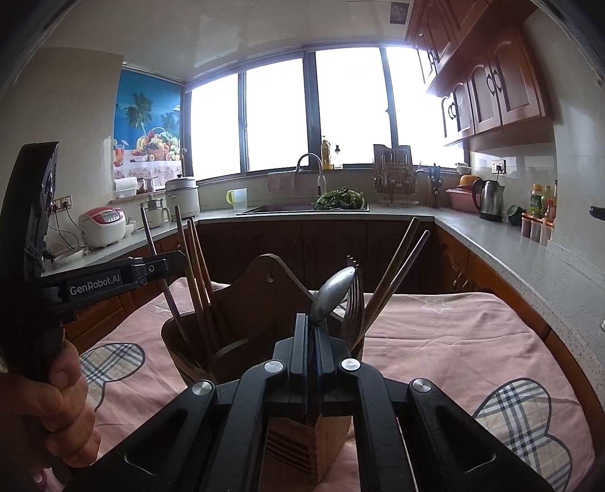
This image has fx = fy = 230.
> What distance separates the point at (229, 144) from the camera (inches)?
77.6 inches
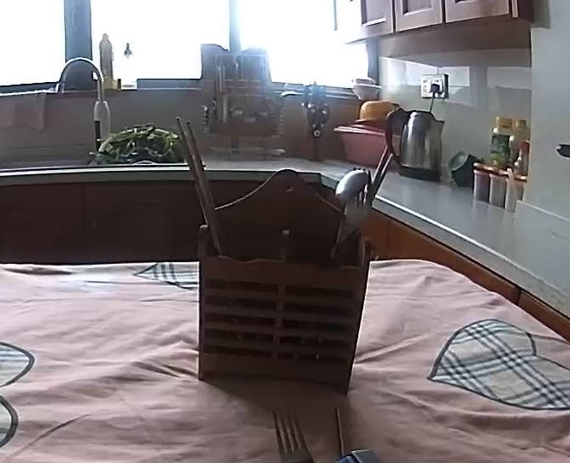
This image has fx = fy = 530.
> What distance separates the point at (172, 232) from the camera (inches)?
61.0 inches
